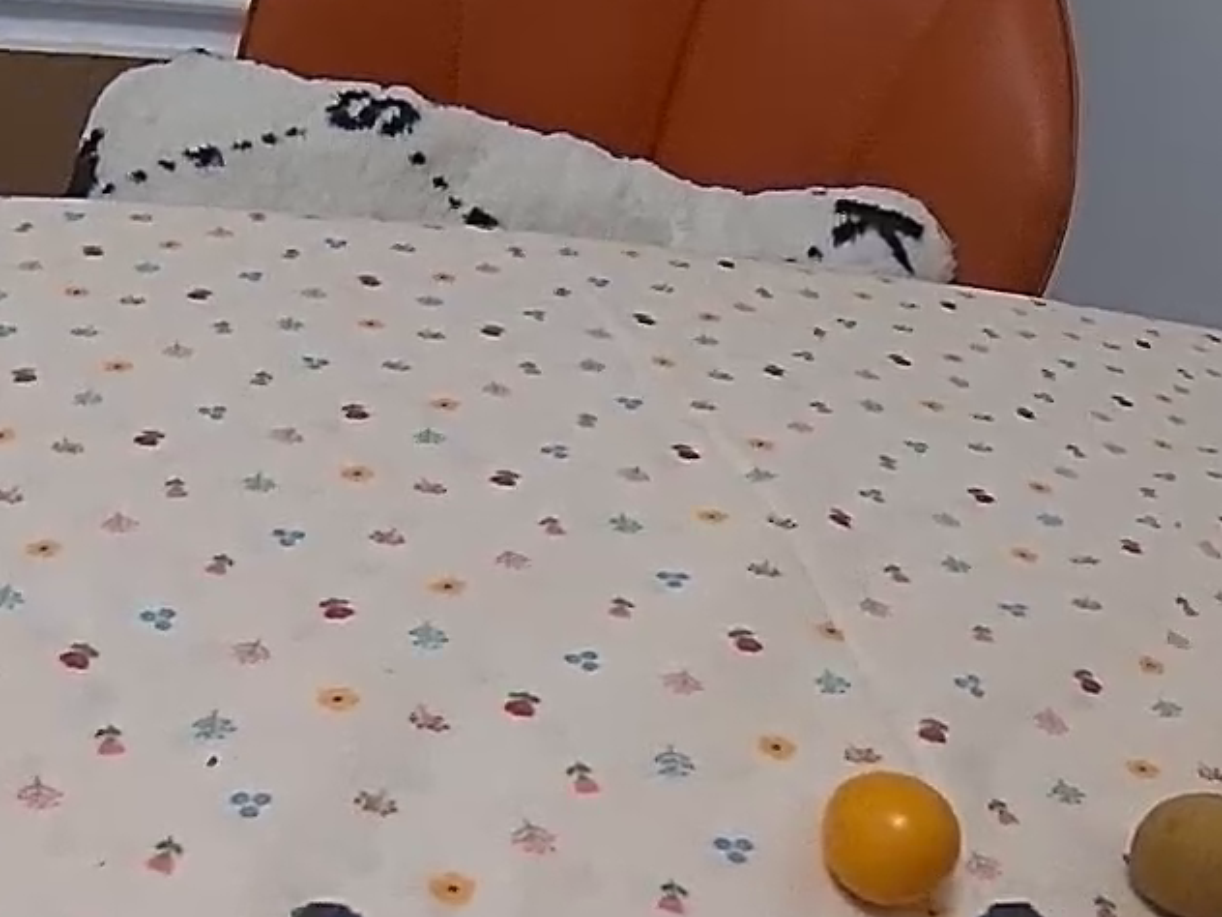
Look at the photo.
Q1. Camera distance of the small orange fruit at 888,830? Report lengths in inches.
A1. 10 inches

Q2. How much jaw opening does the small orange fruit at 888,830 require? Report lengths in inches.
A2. 1 inch

